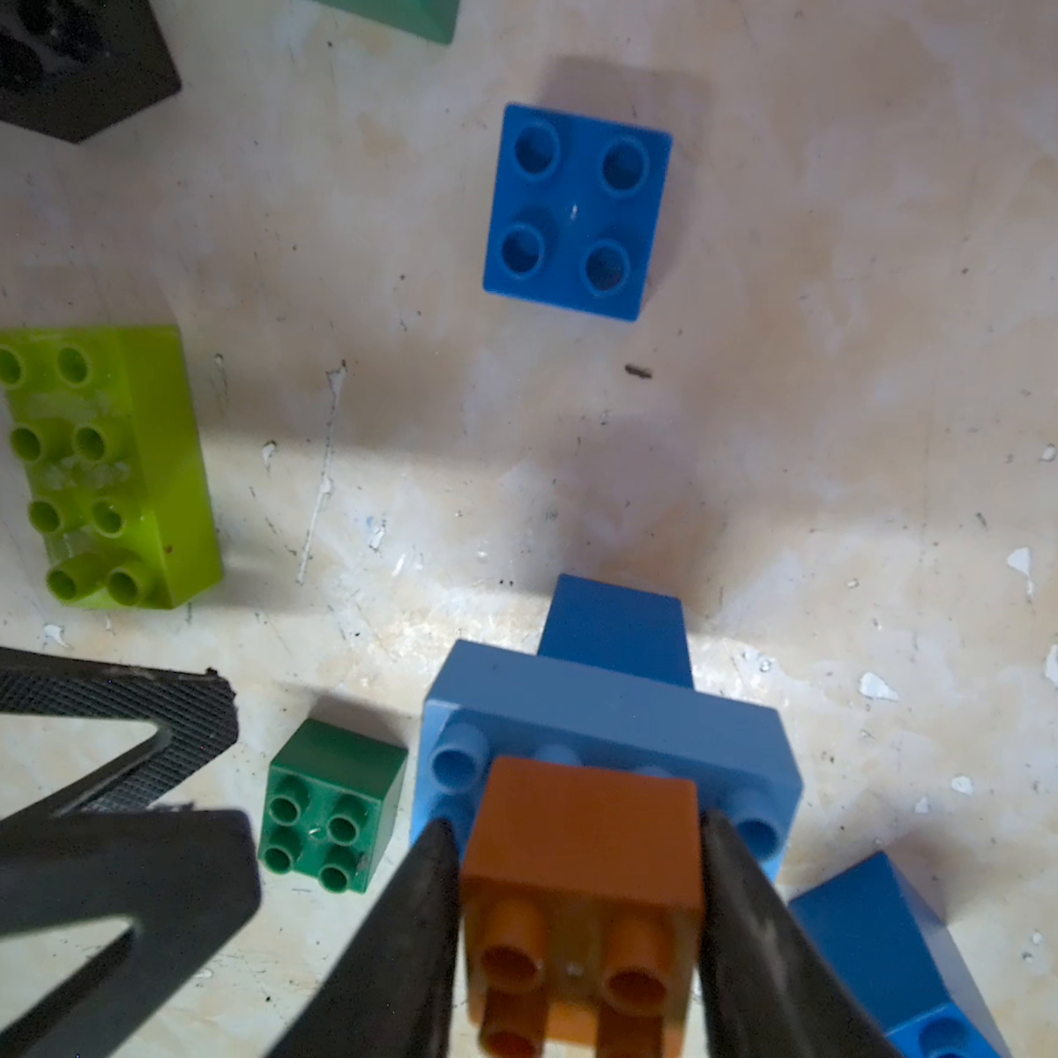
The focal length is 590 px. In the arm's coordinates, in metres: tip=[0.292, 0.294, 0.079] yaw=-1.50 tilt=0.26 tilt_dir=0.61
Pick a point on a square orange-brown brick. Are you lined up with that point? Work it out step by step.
Square orange-brown brick: at (584, 872)
Spot straight below the gripper: (577, 847)
Error right in the image: about 0.003 m
Error up in the image: about 0.011 m (as if seen from straight overhead; perspective puts the point's pixel below the landing spot)
Image right, in the arm's axes = (cos(yaw), sin(yaw)) = (cos(-1.50), sin(-1.50)) = (0.071, -0.997)
Image up, in the arm's axes = (-sin(yaw), cos(yaw)) = (0.997, 0.071)
Move = error right * image right + error up * image up = 0.003 * (0.071, -0.997) + 0.011 * (0.997, 0.071) = (0.011, -0.002) m
New position = tip + move = (0.292, 0.294) + (0.011, -0.002) = (0.303, 0.292) m
Distance to move = sqrt(0.011^2 + (-0.002)^2) = 0.011 m
Lined up (within 0.02 m)? 0.011 < 0.02, so yes
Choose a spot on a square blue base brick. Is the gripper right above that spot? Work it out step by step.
Square blue base brick: at (577, 185)
Spot straight below the gripper: (577, 847)
Error right in the image: about -0.007 m
Error up in the image: about 0.101 m
Image right, in the arm's axes = (cos(yaw), sin(yaw)) = (cos(-1.50), sin(-1.50)) = (0.071, -0.997)
Image up, in the arm's axes = (-sin(yaw), cos(yaw)) = (0.997, 0.071)
Move = error right * image right + error up * image up = -0.007 * (0.071, -0.997) + 0.101 * (0.997, 0.071) = (0.100, 0.014) m
New position = tip + move = (0.292, 0.294) + (0.100, 0.014) = (0.392, 0.308) m
Distance to move = sqrt(0.100^2 + 0.014^2) = 0.101 m
Lined up (within 0.02 m)? 0.101 >= 0.02, so no
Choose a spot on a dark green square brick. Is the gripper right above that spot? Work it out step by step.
Dark green square brick: at (337, 773)
Spot straight below the gripper: (577, 847)
Error right in the image: about -0.071 m
Error up in the image: about -0.031 m (as if seen from straight overhead; perspective puts the point's pixel above the landing spot)
Image right, in the arm's axes = (cos(yaw), sin(yaw)) = (cos(-1.50), sin(-1.50)) = (0.071, -0.997)
Image up, in the arm's axes = (-sin(yaw), cos(yaw)) = (0.997, 0.071)
Move = error right * image right + error up * image up = -0.071 * (0.071, -0.997) + (-0.031) * (0.997, 0.071) = (-0.036, 0.069) m
New position = tip + move = (0.292, 0.294) + (-0.036, 0.069) = (0.256, 0.363) m
Distance to move = sqrt((-0.036)^2 + 0.069^2) = 0.078 m
Lined up (within 0.02 m)? 0.078 >= 0.02, so no
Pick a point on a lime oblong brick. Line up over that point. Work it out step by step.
Lime oblong brick: at (95, 387)
Spot straight below the gripper: (577, 847)
Error right in the image: about -0.114 m
Error up in the image: about 0.064 m
Image right, in the arm's axes = (cos(yaw), sin(yaw)) = (cos(-1.50), sin(-1.50)) = (0.071, -0.997)
Image up, in the arm's axes = (-sin(yaw), cos(yaw)) = (0.997, 0.071)
Move = error right * image right + error up * image up = -0.114 * (0.071, -0.997) + 0.064 * (0.997, 0.071) = (0.056, 0.118) m
New position = tip + move = (0.292, 0.294) + (0.056, 0.118) = (0.348, 0.412) m
Distance to move = sqrt(0.056^2 + 0.118^2) = 0.131 m
Lined up already (within 0.02 m)? 0.131 >= 0.02, so no
